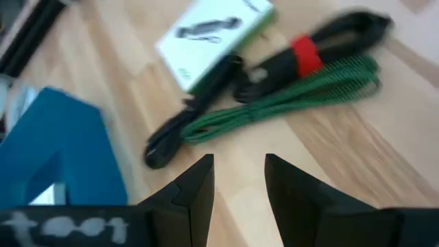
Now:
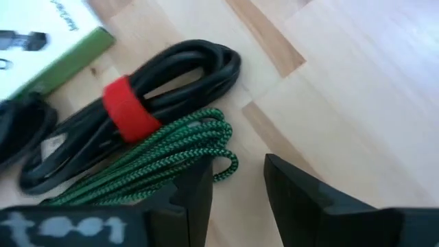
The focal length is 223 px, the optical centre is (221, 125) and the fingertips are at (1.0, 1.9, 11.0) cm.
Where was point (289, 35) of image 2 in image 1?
out of view
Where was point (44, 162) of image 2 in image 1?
[255, 85]
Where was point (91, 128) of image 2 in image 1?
[286, 65]
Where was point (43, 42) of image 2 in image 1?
[237, 23]
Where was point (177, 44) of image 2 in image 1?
[347, 12]
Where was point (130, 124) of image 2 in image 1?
[308, 64]
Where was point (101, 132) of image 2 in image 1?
[290, 68]
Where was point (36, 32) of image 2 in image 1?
[230, 17]
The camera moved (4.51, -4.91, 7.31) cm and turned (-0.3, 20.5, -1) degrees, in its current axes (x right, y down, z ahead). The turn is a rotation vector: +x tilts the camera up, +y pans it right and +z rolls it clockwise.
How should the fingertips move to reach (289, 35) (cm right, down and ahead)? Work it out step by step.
In image 1: out of view, so can't triangulate
Estimated depth ≈ 11.8 cm
Right of the camera = (x - centre x) × depth / focal length = (289 - 221) × 11.8 / 223 = 3.6 cm
Down from the camera = (y - centre y) × depth / focal length = (35 - 125) × 11.8 / 223 = -4.8 cm
From the fingertips = (right, down, depth) - fingertips = (3.6, -4.8, 11.8) - (1.0, 1.9, 11.0) = (2.6, -6.7, 0.8) cm
Between the fingers? no
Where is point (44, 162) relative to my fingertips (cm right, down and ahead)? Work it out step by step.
In image 1: (255, 85)
Lens distortion: small
Without the rotation = (255, 85) rotated by (0.3, -20.5, 1) degrees = (175, 83)
Parallax in x = 175 - 44 = 131 px
Pixels from centre = 175 - 221 = -46 px
Depth = (focal length × move right - pixels from centre × move ahead) / parallax = (223 × 4.51 - (-46) × 7.31) / 131 = (1005.73 - (-336.26)) / 131 = 1341.99 / 131 = 10.2 cm
Right of the camera = (x - centre x) × depth / focal length = (44 - 221) × 10.2 / 223 = -8.1 cm
Down from the camera = (y - centre y) × depth / focal length = (162 - 125) × 10.2 / 223 = 1.7 cm
From the fingertips = (right, down, depth) - fingertips = (-8.1, 1.7, 10.2) - (1.0, 1.9, 11.0) = (-9.1, -0.2, -0.8) cm
Between the fingers? no
